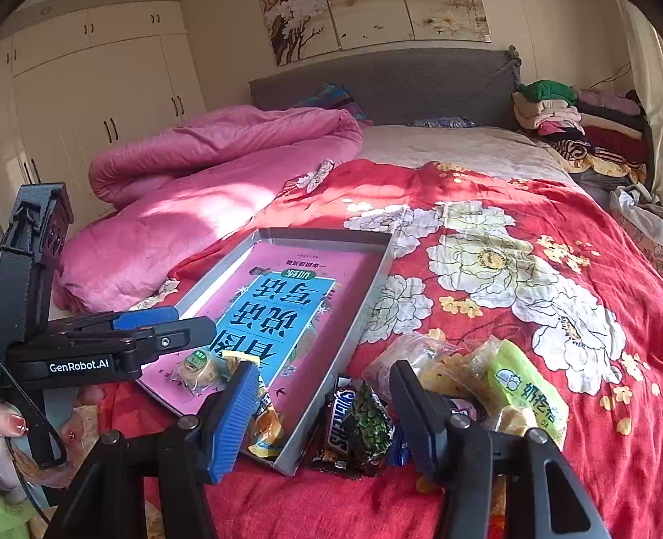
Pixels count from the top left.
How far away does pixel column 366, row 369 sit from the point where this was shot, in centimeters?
21.3 centimeters

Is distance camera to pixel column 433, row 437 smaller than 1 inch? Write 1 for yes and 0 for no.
0

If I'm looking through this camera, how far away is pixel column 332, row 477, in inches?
6.3 inches

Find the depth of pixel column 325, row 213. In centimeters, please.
51.3 centimeters

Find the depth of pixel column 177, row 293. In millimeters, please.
414 millimeters

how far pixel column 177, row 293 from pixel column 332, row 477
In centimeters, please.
37.8 centimeters

